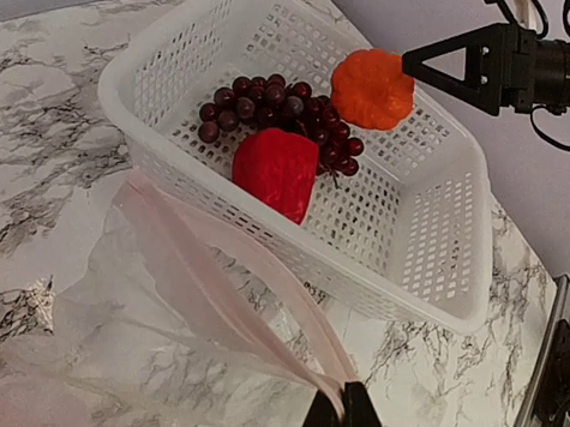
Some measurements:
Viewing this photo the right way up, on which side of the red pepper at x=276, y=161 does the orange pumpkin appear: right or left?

right

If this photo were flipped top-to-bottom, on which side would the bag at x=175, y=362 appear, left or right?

left

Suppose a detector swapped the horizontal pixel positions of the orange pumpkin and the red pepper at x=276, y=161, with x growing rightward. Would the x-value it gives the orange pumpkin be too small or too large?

too small

